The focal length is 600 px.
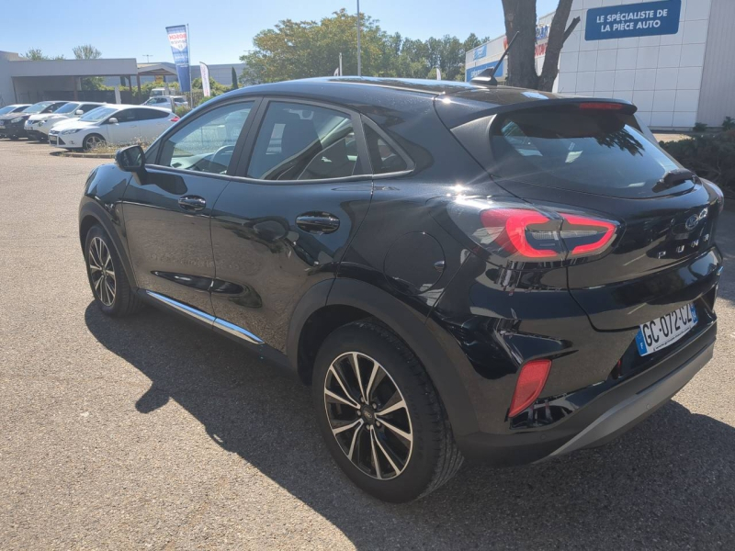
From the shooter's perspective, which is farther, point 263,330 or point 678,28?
point 678,28

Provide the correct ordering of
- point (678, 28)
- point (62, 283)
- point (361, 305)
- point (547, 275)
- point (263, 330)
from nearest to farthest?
point (547, 275) < point (361, 305) < point (263, 330) < point (62, 283) < point (678, 28)

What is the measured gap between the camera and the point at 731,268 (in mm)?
5910

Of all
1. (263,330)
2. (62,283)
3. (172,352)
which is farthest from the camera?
(62,283)

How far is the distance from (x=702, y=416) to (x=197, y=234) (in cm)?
291

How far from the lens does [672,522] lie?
242 cm

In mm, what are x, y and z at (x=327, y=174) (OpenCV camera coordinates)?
(-183, -459, 2754)

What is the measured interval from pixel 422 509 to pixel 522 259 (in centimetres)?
121

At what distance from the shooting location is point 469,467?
2854mm

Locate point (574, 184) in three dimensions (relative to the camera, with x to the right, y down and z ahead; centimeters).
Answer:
(76, -34, 222)

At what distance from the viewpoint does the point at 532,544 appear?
2.34 m

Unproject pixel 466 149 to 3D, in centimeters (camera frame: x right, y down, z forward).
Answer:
(38, -49, 234)

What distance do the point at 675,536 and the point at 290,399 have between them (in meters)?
2.02

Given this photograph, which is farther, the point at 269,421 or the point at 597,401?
the point at 269,421

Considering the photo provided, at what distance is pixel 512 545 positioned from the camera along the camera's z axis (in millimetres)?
2336

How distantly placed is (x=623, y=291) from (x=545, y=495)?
1033 mm

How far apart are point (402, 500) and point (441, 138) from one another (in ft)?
4.89

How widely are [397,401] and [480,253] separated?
0.70 metres

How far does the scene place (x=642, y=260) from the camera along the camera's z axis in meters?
2.19

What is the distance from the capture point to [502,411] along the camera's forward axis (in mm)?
2102

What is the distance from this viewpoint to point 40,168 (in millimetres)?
15812

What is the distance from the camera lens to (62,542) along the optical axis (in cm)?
235

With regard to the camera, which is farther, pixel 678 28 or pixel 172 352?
pixel 678 28
